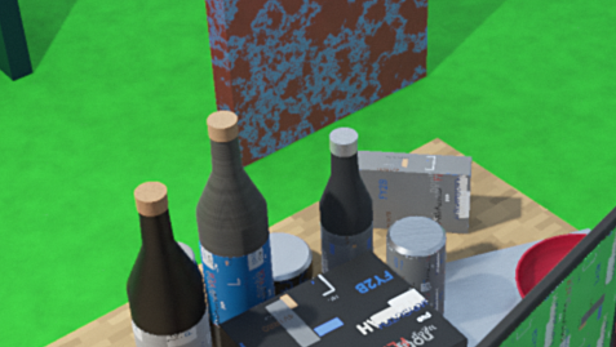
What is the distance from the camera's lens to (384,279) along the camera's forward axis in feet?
4.45

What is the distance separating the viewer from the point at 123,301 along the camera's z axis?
2573 millimetres

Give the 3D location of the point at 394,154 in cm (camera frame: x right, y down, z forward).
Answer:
(10.6, -2.4, 153.9)

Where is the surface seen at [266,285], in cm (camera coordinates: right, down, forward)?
(-4.5, 12.2, 136.6)

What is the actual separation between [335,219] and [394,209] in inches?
7.38

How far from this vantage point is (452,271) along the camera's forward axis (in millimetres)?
1504

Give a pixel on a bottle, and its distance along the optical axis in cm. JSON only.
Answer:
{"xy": [231, 231], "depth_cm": 129.6}

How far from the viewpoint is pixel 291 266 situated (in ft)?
4.84

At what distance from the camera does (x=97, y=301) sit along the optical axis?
257.7 cm

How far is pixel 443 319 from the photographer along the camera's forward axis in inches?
51.37

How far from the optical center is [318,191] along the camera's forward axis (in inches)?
111.27

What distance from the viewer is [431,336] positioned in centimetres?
128.7
